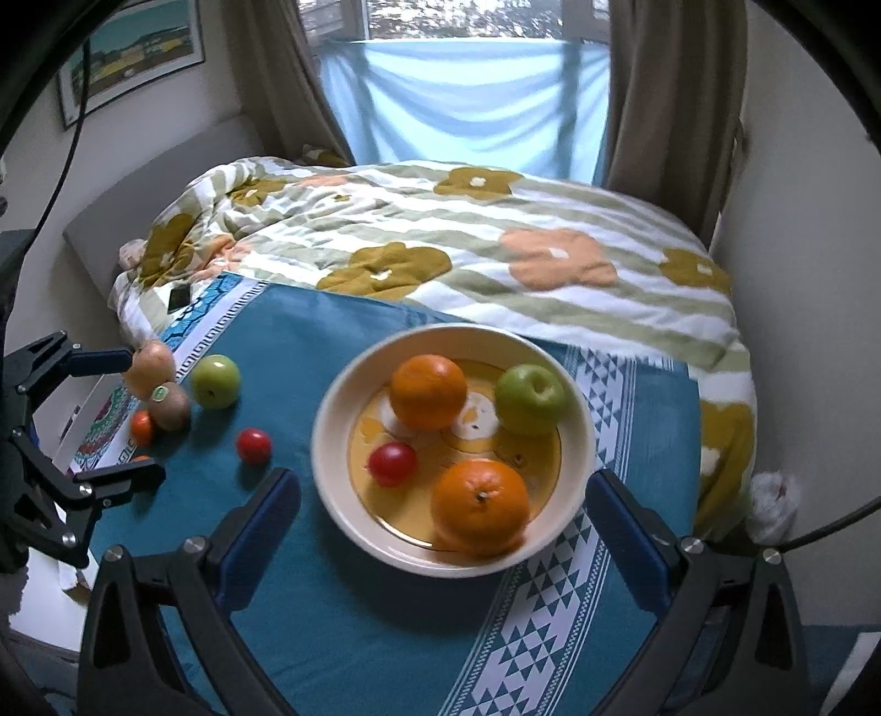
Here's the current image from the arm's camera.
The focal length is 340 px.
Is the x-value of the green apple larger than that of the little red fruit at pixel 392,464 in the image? yes
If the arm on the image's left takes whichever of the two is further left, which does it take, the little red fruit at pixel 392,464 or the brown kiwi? the brown kiwi
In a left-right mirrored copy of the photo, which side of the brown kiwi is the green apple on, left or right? left
